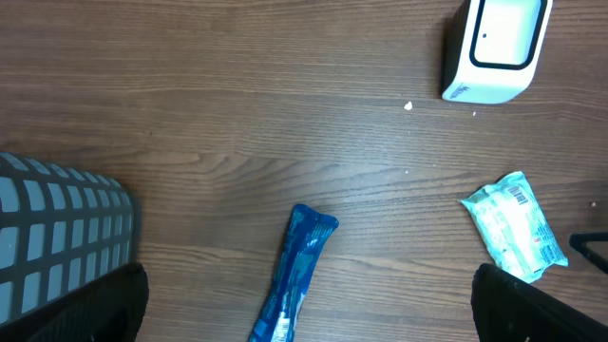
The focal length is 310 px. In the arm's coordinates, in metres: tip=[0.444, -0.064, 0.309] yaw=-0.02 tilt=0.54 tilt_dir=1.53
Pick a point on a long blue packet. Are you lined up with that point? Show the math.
Long blue packet: at (313, 226)
Spot straight below the gripper: (301, 219)
Offset right in the picture ≈ 0.016 m
Offset up in the picture ≈ -0.007 m
Picture right, in the arm's axes = (cos(yaw), sin(yaw)) = (cos(-0.02), sin(-0.02)) = (1.000, -0.020)
Picture up, in the arm's axes = (-sin(yaw), cos(yaw)) = (0.020, 1.000)
Move = offset right × picture right + offset up × picture up = 0.016 × (1.000, -0.020) + (-0.007) × (0.020, 1.000) = (0.016, -0.007) m
Goal = tip + move = (0.444, -0.064) + (0.016, -0.007) = (0.460, -0.071) m
Length of the move = √(0.016² + (-0.007)²) = 0.017 m
Lined up (within 0.02 m)? 0.017 < 0.02, so yes
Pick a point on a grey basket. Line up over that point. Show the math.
Grey basket: at (68, 209)
Spot straight below the gripper: (301, 219)
Offset right in the picture ≈ -0.195 m
Offset up in the picture ≈ 0.015 m
Picture right, in the arm's axes = (cos(yaw), sin(yaw)) = (cos(-0.02), sin(-0.02)) = (1.000, -0.020)
Picture up, in the arm's axes = (-sin(yaw), cos(yaw)) = (0.020, 1.000)
Move = offset right × picture right + offset up × picture up = -0.195 × (1.000, -0.020) + 0.015 × (0.020, 1.000) = (-0.195, 0.019) m
Goal = tip + move = (0.444, -0.064) + (-0.195, 0.019) = (0.249, -0.045) m
Length of the move = √((-0.195)² + 0.019²) = 0.196 m
Lined up already (within 0.02 m)? 0.196 ≥ 0.02, so no
